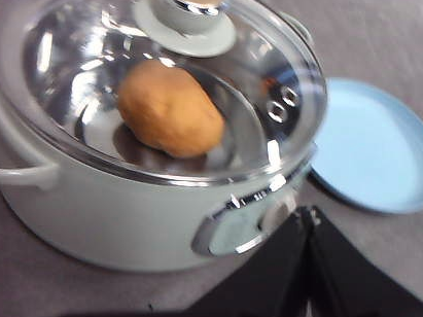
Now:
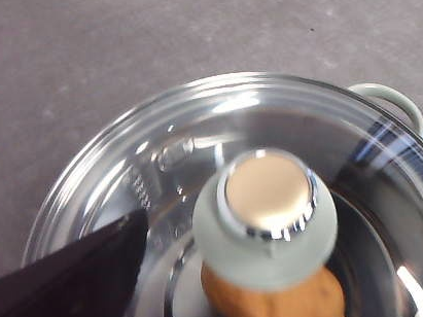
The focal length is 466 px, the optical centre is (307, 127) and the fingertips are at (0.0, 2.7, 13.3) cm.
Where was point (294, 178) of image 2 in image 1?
out of view
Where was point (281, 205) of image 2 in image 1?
[198, 1]
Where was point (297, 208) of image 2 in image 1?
[208, 6]
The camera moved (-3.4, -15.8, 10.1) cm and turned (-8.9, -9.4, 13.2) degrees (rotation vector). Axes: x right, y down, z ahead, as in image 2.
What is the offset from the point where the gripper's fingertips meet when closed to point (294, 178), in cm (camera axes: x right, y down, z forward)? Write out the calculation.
In image 1: out of view, so can't triangulate
Depth ≈ 22.0 cm
Right of the camera = (x - centre x) · depth / focal length = (294 - 307) · 22.0 / 466 = -0.6 cm
Down from the camera = (y - centre y) · depth / focal length = (178 - 127) · 22.0 / 466 = 2.4 cm
Offset = (right, down, depth) - fingertips = (-0.6, 2.4, 22.0) - (0.0, 2.7, 13.3) = (-0.6, -0.3, 8.7) cm
Is that point where the fingertips would close? no
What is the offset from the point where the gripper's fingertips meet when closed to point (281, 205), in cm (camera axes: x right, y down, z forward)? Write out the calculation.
In image 1: (198, 1)
Lens distortion: small
With the camera's turn undone = (198, 1) rotated by (8.9, 9.4, -13.2) degrees = (238, -54)
Shift in y = -54 - 205 = -259 px
Pixels from centre = -54 - 127 = -181 px
Depth = (focal length · move down - pixels from centre · move ahead) / shift = (466 · (-15.8) - (-181) · 10.1) / (-259) = (-7362.8 - (-1828.1)) / (-259) = -5534.7 / (-259) = 21.4 cm
Right of the camera = (x - centre x) · depth / focal length = (281 - 307) · 21.4 / 466 = -1.2 cm
Down from the camera = (y - centre y) · depth / focal length = (205 - 127) · 21.4 / 466 = 3.6 cm
Offset = (right, down, depth) - fingertips = (-1.2, 3.6, 21.4) - (0.0, 2.7, 13.3) = (-1.2, 0.9, 8.1) cm
Is that point where the fingertips would close? no
